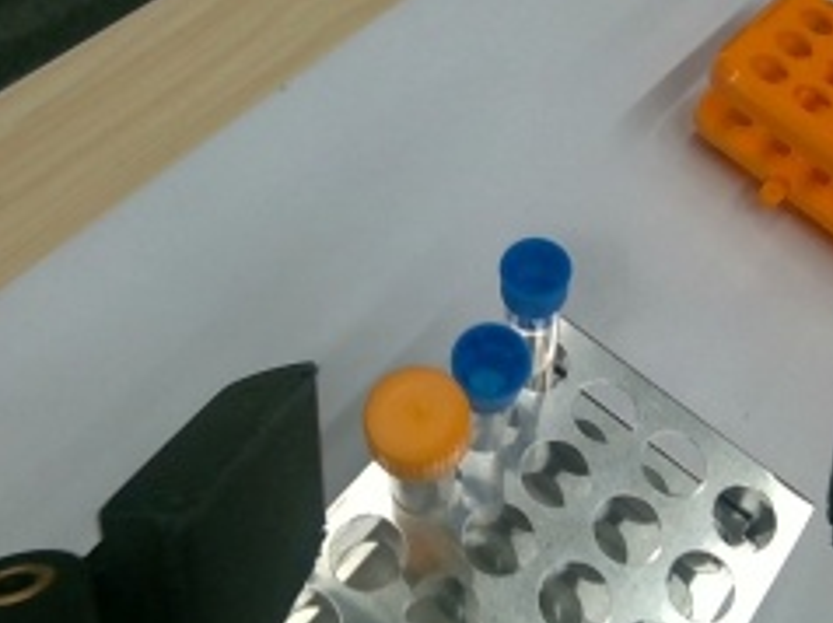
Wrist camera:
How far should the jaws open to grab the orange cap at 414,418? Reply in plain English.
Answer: The width of the orange cap at 414,418 is 2 cm.
